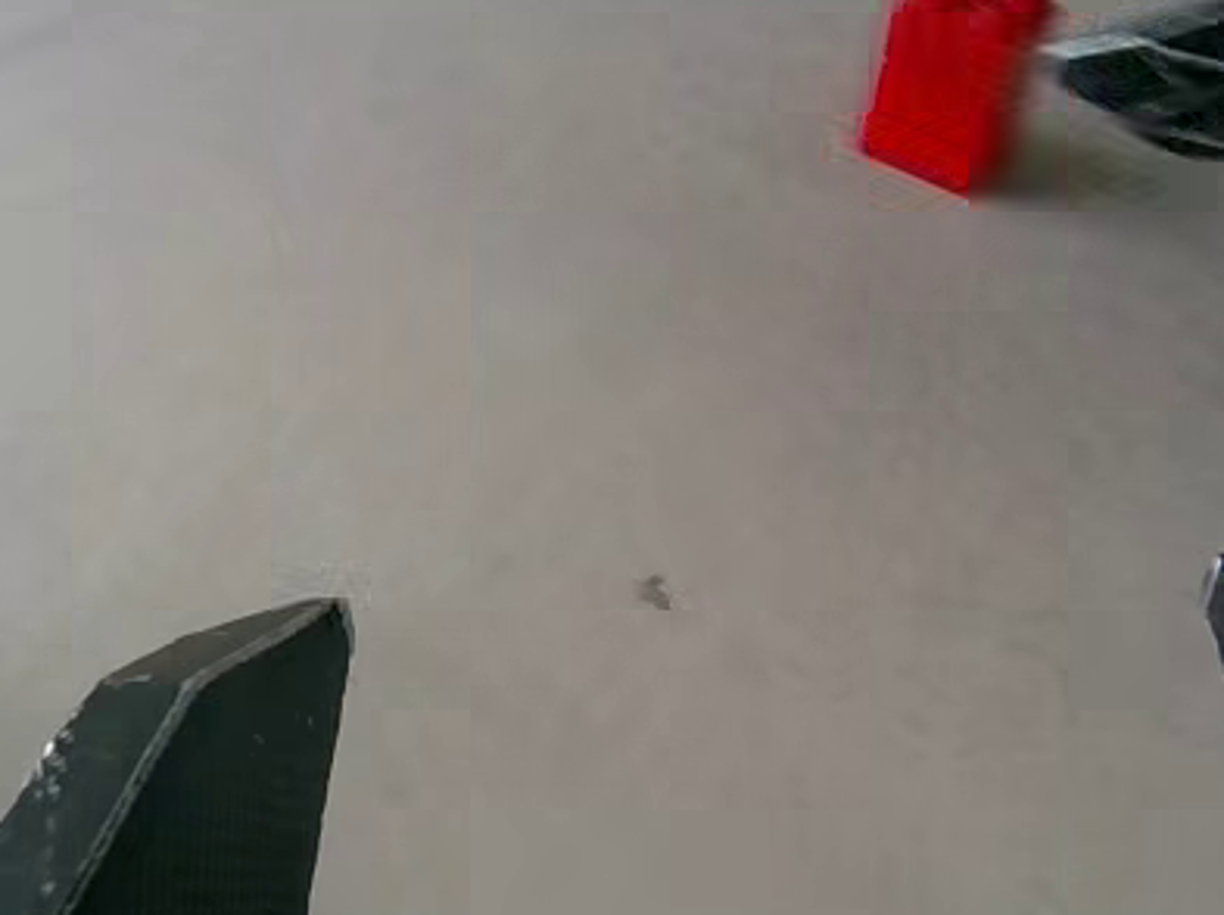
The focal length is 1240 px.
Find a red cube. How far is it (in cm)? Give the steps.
Pixel: (951, 79)
Endpoints: (882, 48), (1024, 94)
Span in pixels = sqrt((1024 - 882)^2 + (94 - 48)^2) = 149 px
Real span ≈ 3.4 cm
Distance from the camera = focal length * real span / span in pixels = 1240 * 3.4 / 149 = 28.3 cm
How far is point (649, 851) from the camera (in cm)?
17.1
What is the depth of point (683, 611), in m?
0.20
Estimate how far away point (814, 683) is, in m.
0.19
